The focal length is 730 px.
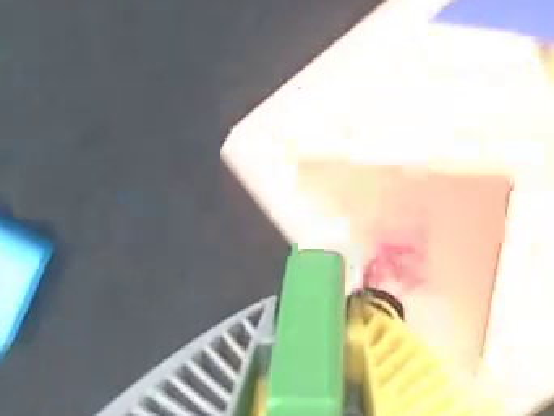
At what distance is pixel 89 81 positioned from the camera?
21.2 cm

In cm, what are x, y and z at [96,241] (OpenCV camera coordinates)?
(-5.3, 1.0, 22.2)

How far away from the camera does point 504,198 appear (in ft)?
0.647

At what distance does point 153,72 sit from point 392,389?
130mm

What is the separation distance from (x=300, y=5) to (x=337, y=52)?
0.016 m

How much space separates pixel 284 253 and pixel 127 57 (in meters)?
0.070

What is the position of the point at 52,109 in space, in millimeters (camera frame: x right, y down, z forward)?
(-63, -28, 215)

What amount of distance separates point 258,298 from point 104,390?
57mm

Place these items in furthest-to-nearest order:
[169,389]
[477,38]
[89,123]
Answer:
1. [89,123]
2. [477,38]
3. [169,389]

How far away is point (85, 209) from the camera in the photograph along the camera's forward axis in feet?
0.722

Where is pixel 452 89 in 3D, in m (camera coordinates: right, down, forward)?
(0.047, -0.032, 0.194)

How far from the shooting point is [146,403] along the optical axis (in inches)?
3.92

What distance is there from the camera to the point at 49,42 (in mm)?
211

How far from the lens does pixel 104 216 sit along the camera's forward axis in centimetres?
22.0

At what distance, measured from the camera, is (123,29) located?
0.679ft

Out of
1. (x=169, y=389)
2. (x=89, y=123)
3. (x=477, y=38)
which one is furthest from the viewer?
(x=89, y=123)

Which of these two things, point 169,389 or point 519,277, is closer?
point 169,389

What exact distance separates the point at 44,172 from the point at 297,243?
7.6cm

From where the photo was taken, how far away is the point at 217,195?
0.213 meters

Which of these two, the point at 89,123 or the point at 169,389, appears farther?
the point at 89,123

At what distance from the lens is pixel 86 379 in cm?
23.2

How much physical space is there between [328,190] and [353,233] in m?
0.014
